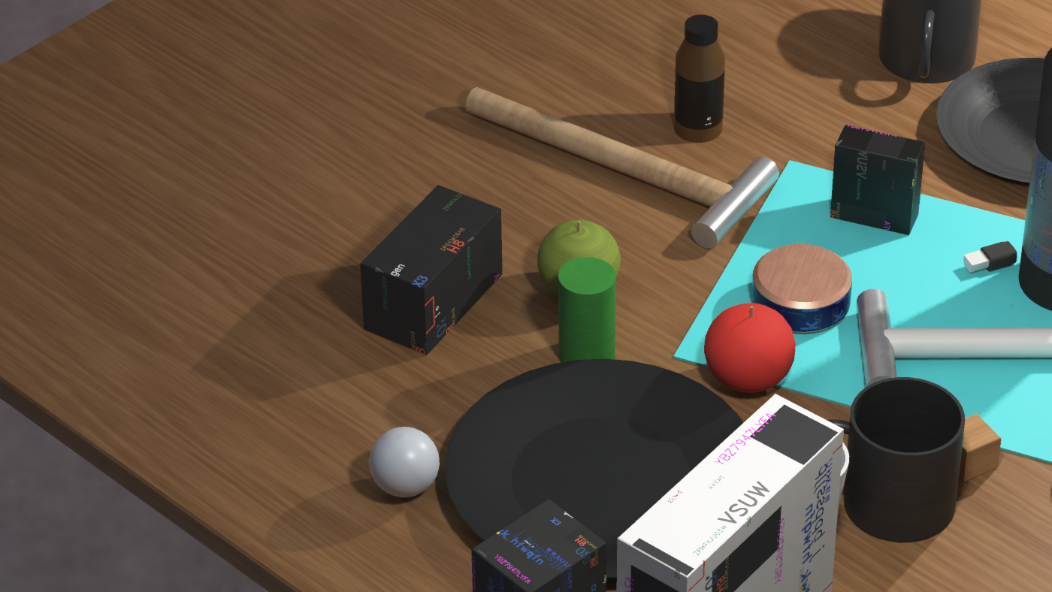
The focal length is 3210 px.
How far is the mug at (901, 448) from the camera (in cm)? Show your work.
Physical size: about 13.1 cm
Opposite edges: (888, 379), (920, 540)
Size in pixels = sqrt((920 - 888)^2 + (540 - 379)^2) = 164 px
Depth = focal length * physical size / size in pixels = 3210 * 13.1 / 164 = 256.4 cm
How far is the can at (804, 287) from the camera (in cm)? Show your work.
Physical size: about 8.4 cm
Opposite edges: (752, 285), (851, 290)
Size in pixels = sqrt((851 - 752)^2 + (290 - 285)^2) = 99 px
Depth = focal length * physical size / size in pixels = 3210 * 8.4 / 99 = 272.4 cm
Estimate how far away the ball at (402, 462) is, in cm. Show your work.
Physical size: about 5.6 cm
Opposite edges: (369, 462), (439, 462)
Size in pixels = 439 - 369 = 70 px
Depth = focal length * physical size / size in pixels = 3210 * 5.6 / 70 = 256.8 cm
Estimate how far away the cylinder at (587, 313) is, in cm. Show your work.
Physical size: about 8.6 cm
Opposite edges: (587, 257), (587, 358)
Size in pixels = 358 - 257 = 101 px
Depth = focal length * physical size / size in pixels = 3210 * 8.6 / 101 = 273.3 cm
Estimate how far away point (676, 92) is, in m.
2.926
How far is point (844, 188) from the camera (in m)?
2.832
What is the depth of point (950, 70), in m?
3.004
